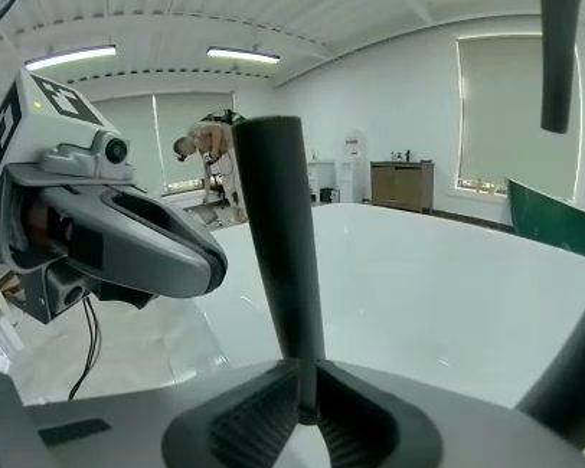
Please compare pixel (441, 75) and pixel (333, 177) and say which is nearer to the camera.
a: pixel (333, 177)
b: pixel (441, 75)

b

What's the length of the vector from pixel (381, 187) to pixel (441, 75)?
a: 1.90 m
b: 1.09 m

a

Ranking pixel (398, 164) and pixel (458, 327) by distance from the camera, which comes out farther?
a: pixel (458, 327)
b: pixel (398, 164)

b

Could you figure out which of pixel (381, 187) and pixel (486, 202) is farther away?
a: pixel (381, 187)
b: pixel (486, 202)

a

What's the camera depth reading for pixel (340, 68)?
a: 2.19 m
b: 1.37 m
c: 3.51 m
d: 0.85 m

c

